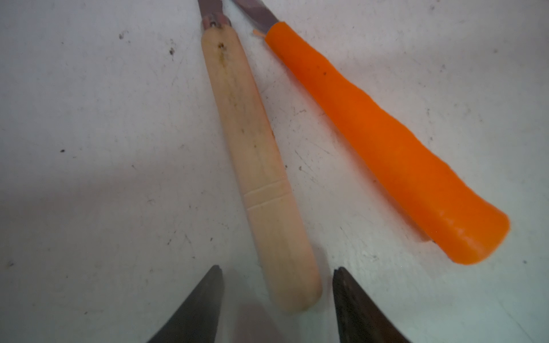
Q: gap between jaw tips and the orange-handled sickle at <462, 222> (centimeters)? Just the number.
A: 8.7
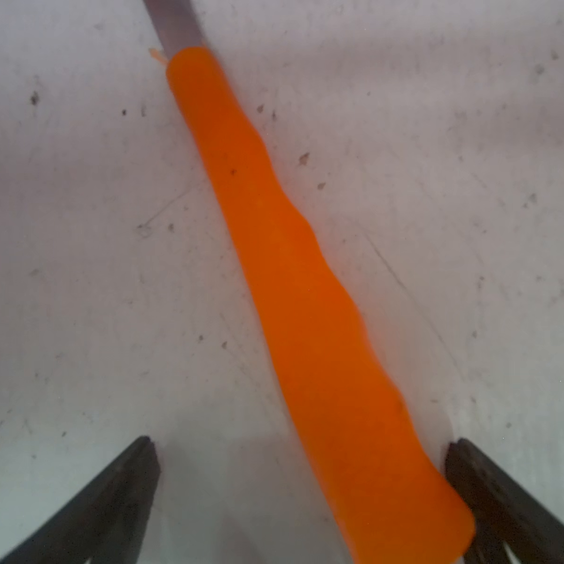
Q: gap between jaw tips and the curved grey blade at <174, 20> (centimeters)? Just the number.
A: 13.1
